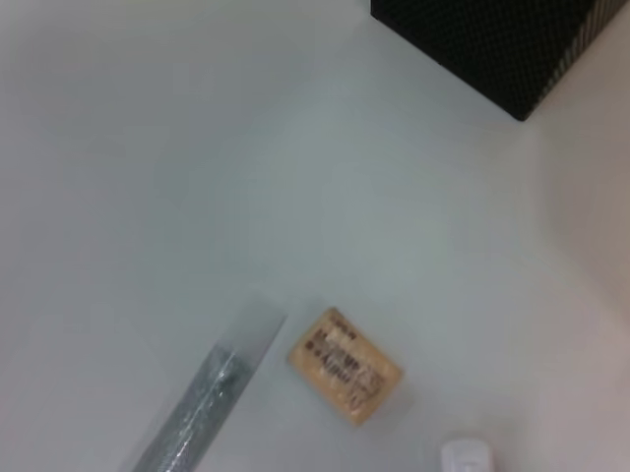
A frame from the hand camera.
The physical width of the eraser comes out to 2.2 centimetres.
Judging from the image, the eraser is about 3.2 centimetres long.
Seen from the camera, the eraser lies at a depth of 18.6 centimetres.
The pen holder appears at a camera distance of 18.8 centimetres.
